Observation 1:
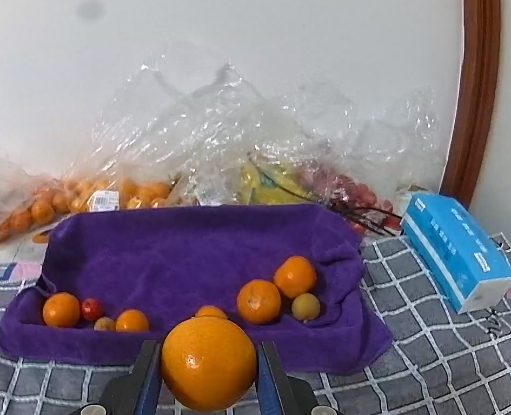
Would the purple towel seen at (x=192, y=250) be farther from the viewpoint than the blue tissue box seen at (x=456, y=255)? yes
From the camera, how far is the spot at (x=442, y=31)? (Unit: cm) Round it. 48
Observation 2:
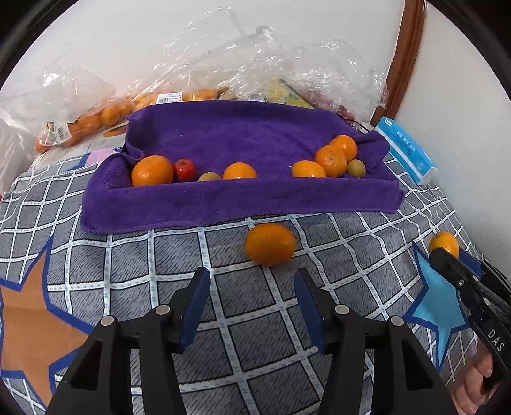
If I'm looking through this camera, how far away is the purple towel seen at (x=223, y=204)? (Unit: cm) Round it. 15
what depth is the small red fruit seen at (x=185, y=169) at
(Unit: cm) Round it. 17
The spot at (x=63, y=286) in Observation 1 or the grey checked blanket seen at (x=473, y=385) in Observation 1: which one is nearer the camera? grey checked blanket seen at (x=473, y=385) in Observation 1
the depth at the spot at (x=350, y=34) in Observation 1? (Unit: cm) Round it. 48
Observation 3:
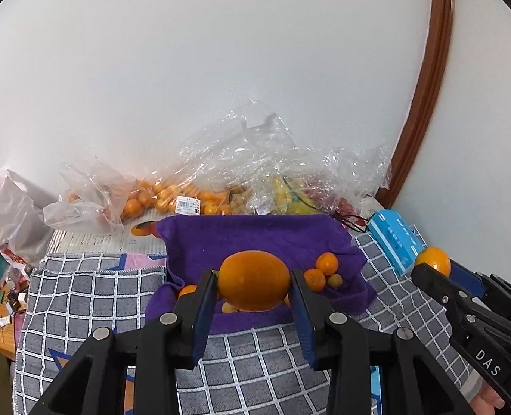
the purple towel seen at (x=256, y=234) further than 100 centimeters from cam no
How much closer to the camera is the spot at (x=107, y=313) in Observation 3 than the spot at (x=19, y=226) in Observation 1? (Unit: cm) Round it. 16
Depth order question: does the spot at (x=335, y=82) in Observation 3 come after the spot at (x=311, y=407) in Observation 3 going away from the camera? yes
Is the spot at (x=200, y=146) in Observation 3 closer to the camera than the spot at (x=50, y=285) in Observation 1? no
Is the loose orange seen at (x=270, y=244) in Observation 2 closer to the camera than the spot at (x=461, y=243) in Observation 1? yes
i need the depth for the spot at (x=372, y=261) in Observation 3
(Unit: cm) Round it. 45
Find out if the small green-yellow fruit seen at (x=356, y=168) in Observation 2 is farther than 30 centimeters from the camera no
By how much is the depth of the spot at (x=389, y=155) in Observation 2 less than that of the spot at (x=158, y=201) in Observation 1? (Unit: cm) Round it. 16
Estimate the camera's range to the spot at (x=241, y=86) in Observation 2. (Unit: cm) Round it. 30
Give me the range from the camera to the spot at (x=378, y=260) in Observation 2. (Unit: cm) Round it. 16
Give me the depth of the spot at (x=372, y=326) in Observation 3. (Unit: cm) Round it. 32
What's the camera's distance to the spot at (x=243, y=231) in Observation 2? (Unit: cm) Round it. 16
